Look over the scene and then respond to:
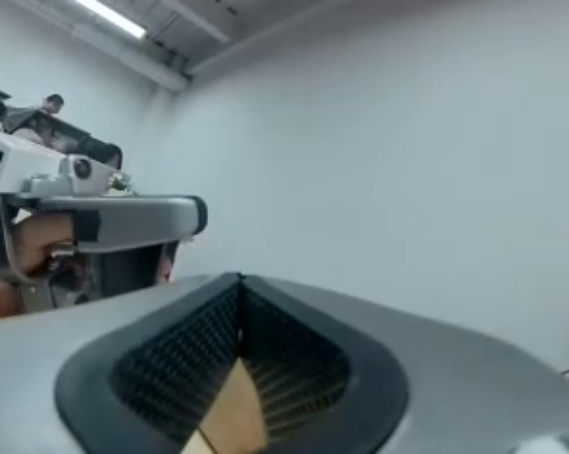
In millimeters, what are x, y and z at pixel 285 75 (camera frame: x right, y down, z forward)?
(35, -1217, 2156)

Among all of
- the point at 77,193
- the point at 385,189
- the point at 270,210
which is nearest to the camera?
the point at 77,193

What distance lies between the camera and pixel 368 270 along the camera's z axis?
1.486 metres

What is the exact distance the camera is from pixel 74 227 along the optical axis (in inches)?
5.66

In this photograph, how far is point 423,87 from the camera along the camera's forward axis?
4.497ft

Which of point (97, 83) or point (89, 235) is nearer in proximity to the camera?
point (89, 235)

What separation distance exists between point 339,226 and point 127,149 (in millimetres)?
3704

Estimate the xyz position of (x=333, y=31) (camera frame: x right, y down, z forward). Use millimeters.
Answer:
(421, -1428, 1854)

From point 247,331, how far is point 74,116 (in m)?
4.589

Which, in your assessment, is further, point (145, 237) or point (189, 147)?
point (189, 147)

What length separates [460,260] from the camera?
119.7cm

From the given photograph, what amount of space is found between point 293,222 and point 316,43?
1397 millimetres

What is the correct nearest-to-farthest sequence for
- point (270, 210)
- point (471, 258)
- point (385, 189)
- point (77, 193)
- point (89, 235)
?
point (89, 235) < point (77, 193) < point (471, 258) < point (385, 189) < point (270, 210)

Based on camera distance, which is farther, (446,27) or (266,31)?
(266,31)

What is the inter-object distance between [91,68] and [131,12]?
1079mm

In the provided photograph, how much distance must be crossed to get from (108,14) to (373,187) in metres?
3.006

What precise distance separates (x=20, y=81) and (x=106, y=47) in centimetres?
136.6

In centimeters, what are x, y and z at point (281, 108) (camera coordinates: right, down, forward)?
(-0.7, -90.8, 213.2)

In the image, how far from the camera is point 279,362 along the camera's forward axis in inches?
3.99

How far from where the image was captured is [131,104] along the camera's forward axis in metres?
3.760

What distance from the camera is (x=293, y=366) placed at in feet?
0.313

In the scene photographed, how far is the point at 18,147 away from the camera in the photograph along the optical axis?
0.136 metres

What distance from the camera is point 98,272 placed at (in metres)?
0.179
